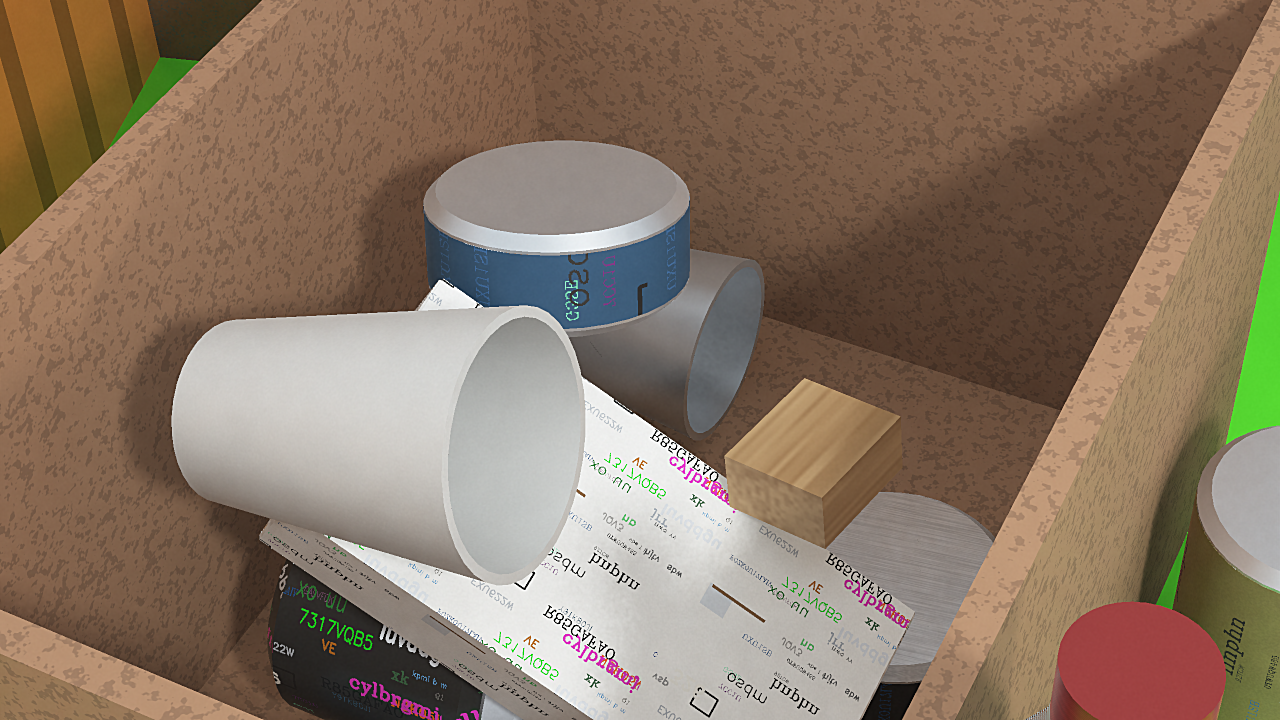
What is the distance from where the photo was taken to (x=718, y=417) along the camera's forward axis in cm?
88.2

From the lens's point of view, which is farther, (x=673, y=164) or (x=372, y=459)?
(x=673, y=164)

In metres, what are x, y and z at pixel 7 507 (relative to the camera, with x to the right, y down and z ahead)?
(-0.184, 0.043, 0.663)

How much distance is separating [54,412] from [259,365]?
87 mm

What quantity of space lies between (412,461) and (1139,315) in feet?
0.646

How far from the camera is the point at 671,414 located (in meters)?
0.846

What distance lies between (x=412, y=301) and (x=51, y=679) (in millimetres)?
344

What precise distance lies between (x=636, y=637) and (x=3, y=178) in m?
0.385

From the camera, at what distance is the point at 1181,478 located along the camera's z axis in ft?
2.538

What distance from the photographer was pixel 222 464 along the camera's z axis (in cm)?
62.4

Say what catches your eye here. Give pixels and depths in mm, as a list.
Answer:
- can (562, 232): 693 mm
- cup (383, 429): 588 mm

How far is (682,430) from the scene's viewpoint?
852 millimetres

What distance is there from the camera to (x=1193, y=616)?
727 millimetres

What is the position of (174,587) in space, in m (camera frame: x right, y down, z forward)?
(-0.156, 0.076, 0.764)

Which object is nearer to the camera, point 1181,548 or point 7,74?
point 1181,548

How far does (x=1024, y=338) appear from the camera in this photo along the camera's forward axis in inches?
34.17

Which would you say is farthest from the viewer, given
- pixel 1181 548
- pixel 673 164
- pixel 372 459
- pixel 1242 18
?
pixel 673 164

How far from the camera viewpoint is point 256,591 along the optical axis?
2.683ft
